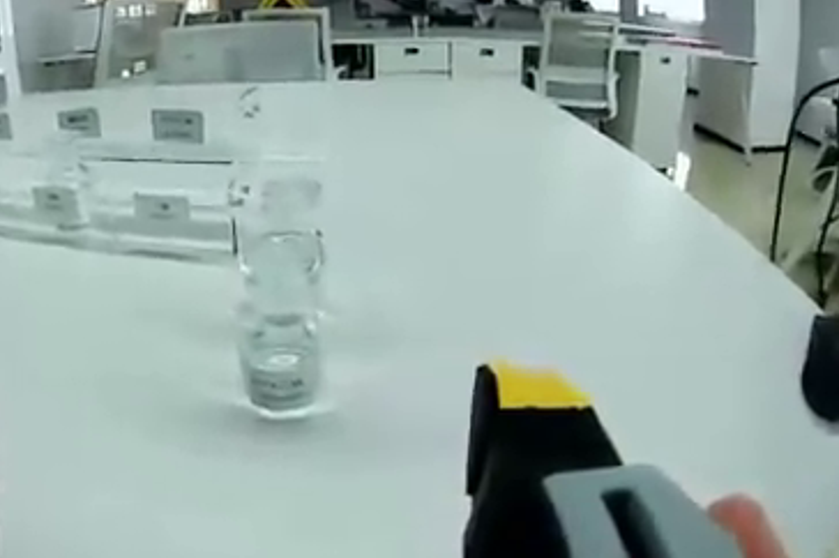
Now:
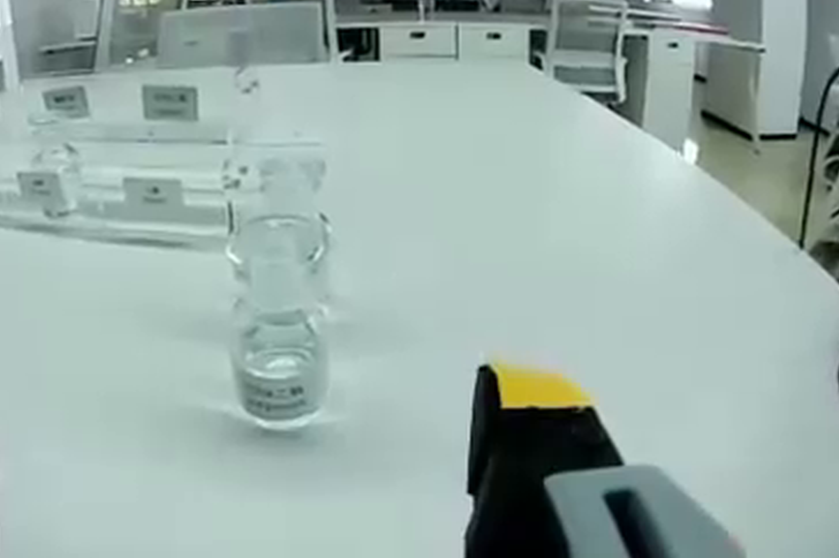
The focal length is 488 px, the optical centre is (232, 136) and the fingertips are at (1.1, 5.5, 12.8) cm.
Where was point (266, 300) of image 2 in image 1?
[269, 305]
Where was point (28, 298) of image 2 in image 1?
[47, 305]
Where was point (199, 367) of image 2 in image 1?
[205, 367]
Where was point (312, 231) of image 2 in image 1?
[309, 246]
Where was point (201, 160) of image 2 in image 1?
[207, 179]
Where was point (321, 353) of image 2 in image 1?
[318, 352]
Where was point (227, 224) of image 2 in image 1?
[230, 239]
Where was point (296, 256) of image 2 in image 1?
[296, 267]
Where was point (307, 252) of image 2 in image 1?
[306, 264]
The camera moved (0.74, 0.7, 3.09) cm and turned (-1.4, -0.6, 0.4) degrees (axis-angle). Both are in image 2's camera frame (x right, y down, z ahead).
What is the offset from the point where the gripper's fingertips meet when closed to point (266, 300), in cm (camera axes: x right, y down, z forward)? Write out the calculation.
Match in image 1: (269, 305)
Lens distortion: too large to triangulate
Depth: about 18.3 cm
Right of the camera: about 1.3 cm
Down from the camera: about 6.4 cm
Offset = (right, down, depth) - fingertips = (1.3, 6.4, 18.3) - (1.1, 5.5, 12.8) = (0.2, 0.9, 5.5) cm
Between the fingers? no
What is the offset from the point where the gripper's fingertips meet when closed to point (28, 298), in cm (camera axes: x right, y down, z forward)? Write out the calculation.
Match in image 1: (47, 305)
Lens distortion: too large to triangulate
Depth: about 30.2 cm
Right of the camera: about -14.0 cm
Down from the camera: about 11.2 cm
Offset = (right, down, depth) - fingertips = (-14.0, 11.2, 30.2) - (1.1, 5.5, 12.8) = (-15.1, 5.7, 17.4) cm
Between the fingers? no
